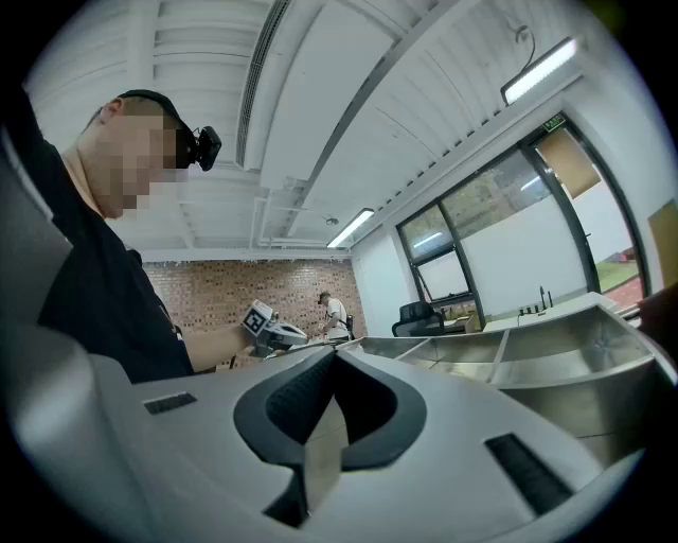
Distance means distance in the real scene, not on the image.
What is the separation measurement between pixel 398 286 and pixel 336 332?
1.36 metres

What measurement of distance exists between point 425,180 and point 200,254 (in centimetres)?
408.0

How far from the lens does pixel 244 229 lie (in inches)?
105.03

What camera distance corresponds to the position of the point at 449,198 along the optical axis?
2.10m

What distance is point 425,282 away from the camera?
8.380 ft

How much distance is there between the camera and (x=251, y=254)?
9.687 feet

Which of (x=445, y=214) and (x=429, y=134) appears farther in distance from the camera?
(x=445, y=214)

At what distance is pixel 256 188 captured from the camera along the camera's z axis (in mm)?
1833

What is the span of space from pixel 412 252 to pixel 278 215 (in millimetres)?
2430

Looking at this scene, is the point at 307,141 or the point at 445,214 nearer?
the point at 307,141

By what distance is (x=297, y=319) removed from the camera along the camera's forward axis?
304.4 cm

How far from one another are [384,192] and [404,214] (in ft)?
1.90

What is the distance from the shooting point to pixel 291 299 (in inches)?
123.64

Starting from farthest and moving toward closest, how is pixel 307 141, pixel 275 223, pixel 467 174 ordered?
1. pixel 275 223
2. pixel 467 174
3. pixel 307 141

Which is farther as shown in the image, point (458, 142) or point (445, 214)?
point (445, 214)

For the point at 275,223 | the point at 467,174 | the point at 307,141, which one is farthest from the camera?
the point at 275,223

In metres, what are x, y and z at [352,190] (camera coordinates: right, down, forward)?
(0.185, -1.228, 2.310)

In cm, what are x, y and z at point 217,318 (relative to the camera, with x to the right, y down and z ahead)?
(-218.6, 86.7, 238.7)

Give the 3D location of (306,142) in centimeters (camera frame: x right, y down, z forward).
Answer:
(-29.0, -110.3, 115.5)

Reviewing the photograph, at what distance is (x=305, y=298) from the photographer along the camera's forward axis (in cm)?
325.9

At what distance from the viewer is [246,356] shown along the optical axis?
242.6 cm

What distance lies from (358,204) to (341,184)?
0.65m

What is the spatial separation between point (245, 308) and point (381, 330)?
2.74 metres
